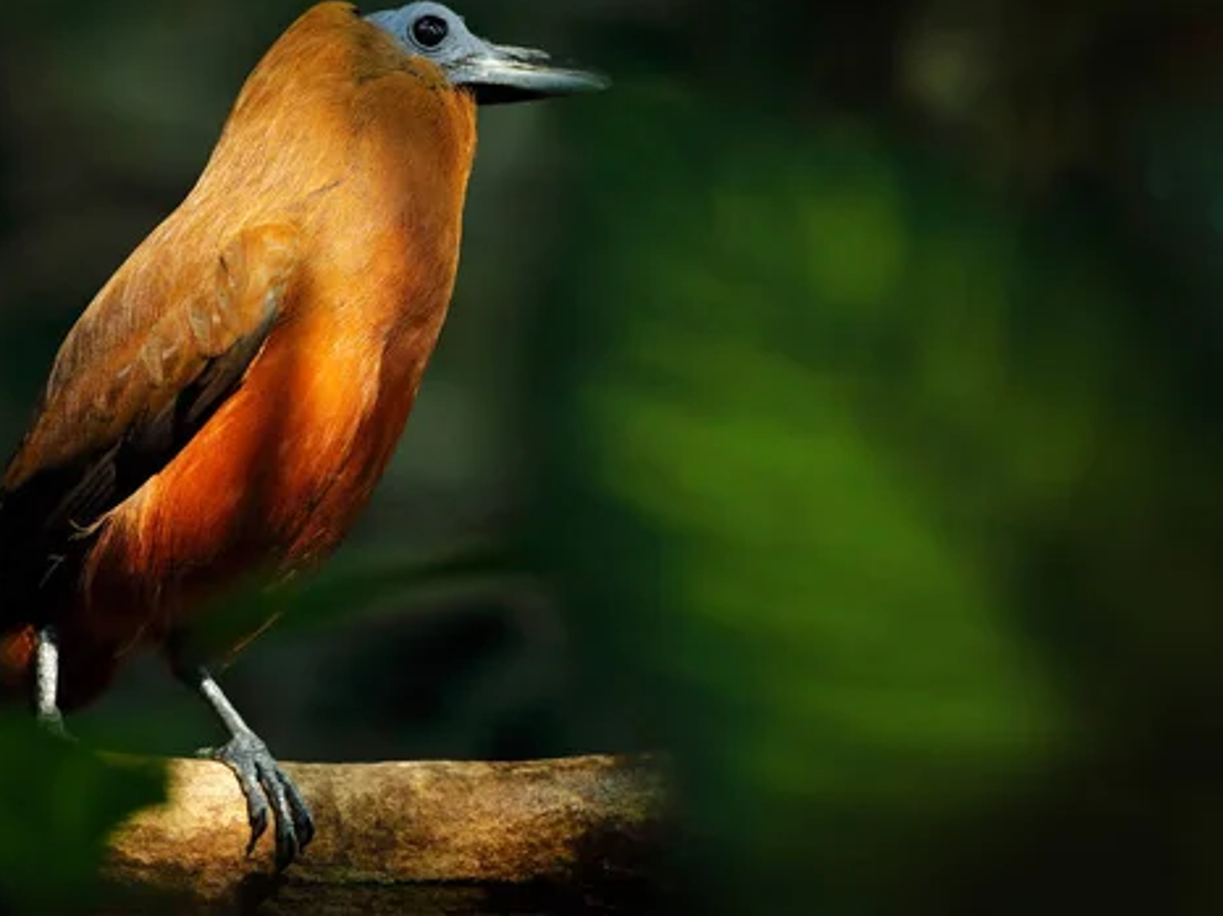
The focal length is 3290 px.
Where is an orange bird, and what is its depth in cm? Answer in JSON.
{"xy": [234, 379], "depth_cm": 109.8}
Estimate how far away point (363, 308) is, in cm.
107.7
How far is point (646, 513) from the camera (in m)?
0.47
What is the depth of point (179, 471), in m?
1.10
